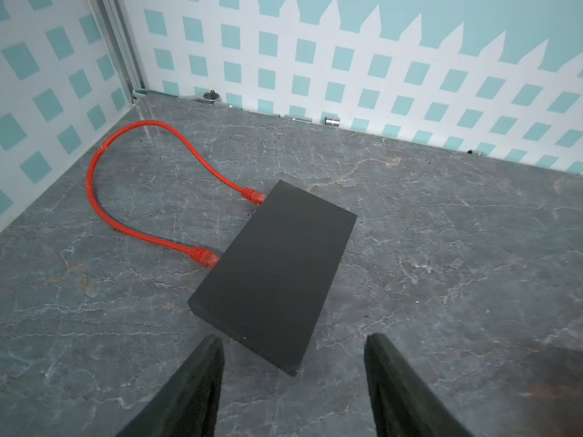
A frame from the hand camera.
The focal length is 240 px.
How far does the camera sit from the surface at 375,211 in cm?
31.6 centimetres

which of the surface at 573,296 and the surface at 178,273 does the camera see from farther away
the surface at 573,296

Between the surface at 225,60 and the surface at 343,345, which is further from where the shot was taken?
the surface at 225,60

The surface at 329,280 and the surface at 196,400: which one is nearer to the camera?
the surface at 196,400

